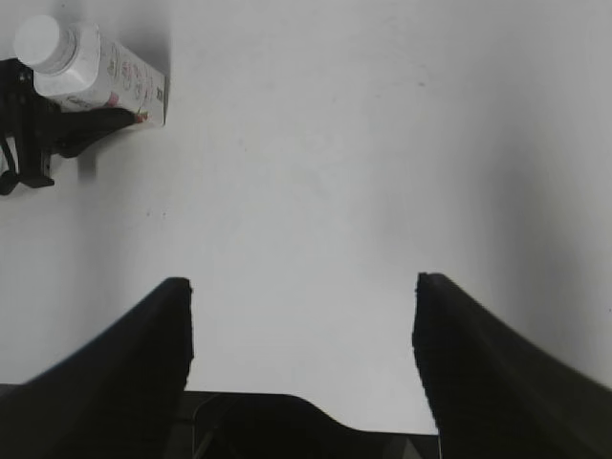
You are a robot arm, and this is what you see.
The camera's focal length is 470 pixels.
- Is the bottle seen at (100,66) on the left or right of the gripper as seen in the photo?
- Left.
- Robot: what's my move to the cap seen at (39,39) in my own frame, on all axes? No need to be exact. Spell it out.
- Left: one hundred seventy-eight millimetres / up: forty-six millimetres / forward: two hundred fifty-four millimetres.
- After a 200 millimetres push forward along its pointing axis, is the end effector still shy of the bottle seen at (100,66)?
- Yes.
